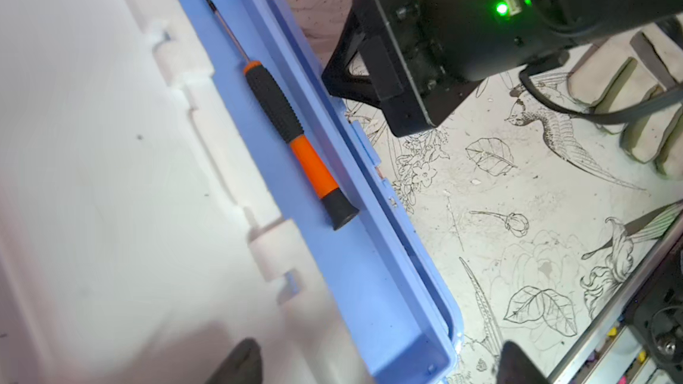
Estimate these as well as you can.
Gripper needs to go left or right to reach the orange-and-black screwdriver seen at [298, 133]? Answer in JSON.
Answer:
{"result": "left"}
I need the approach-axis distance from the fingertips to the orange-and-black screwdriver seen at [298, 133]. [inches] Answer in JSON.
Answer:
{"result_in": 6.3}
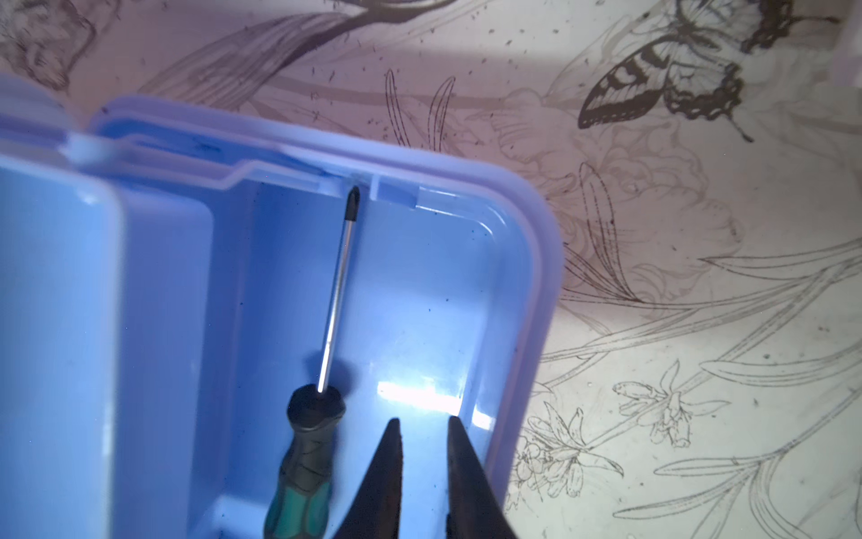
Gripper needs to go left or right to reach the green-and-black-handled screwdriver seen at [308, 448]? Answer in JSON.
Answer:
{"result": "left"}
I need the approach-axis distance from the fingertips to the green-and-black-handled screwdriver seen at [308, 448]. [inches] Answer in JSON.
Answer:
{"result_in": 1.3}
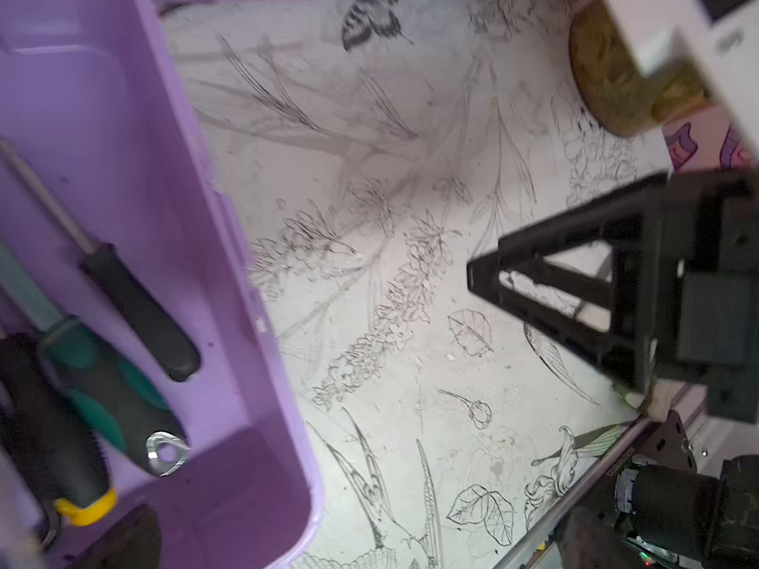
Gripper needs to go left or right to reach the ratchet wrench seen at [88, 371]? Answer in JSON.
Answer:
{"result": "left"}
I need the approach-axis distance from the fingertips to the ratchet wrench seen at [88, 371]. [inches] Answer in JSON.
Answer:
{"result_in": 4.0}
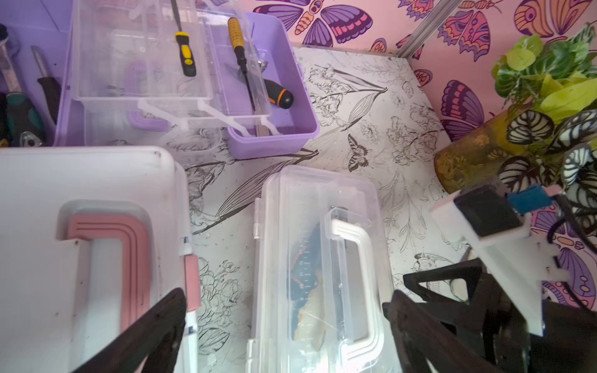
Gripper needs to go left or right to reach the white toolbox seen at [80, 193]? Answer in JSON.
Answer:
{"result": "left"}
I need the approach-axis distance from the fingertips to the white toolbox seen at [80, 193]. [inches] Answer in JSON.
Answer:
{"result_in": 3.3}
